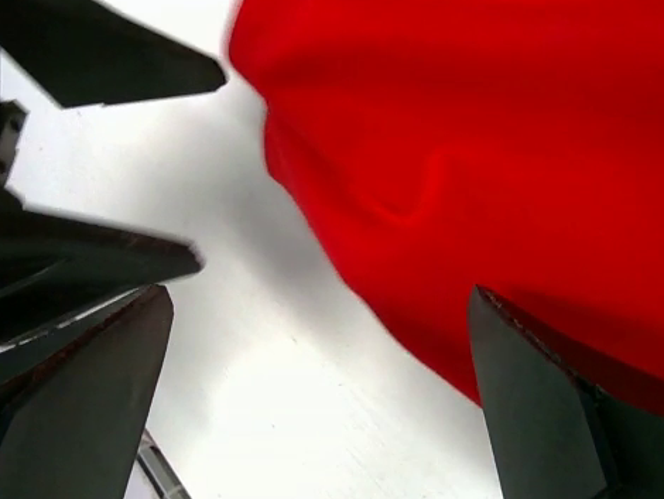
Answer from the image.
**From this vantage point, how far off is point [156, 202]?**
I'd estimate 39.7 centimeters.

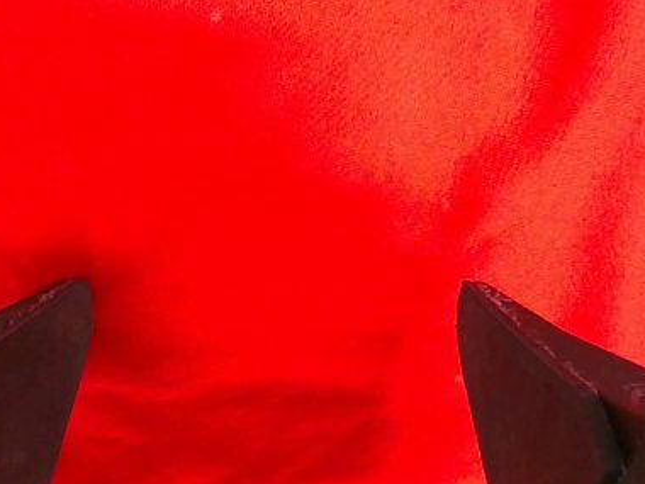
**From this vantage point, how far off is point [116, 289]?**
I'd estimate 13.8 centimeters.

